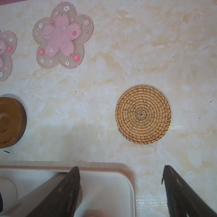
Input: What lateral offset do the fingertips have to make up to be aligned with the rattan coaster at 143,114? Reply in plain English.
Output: I need to move sideways to line up with the rattan coaster at 143,114, and the move is 4.5 cm to the right.
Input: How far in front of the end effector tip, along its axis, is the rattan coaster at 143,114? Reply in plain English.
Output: Measured along the approach axis, the fingertips are short of the rattan coaster at 143,114 by 14.2 cm.
